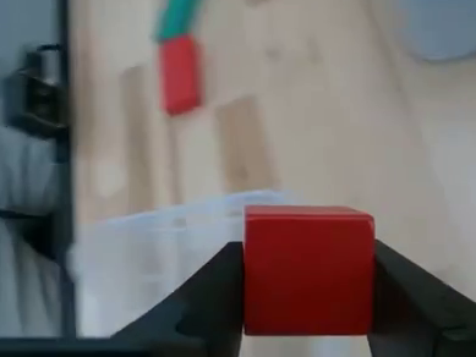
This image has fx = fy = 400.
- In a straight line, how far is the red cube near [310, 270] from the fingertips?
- About 2.2 cm
